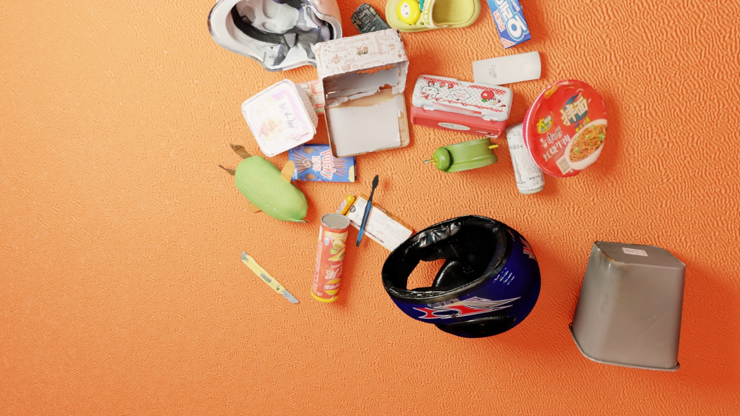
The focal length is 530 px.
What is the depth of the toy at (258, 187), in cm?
124.1
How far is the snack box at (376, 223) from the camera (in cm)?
125.9
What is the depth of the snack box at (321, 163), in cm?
123.1
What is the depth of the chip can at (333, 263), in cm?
127.4
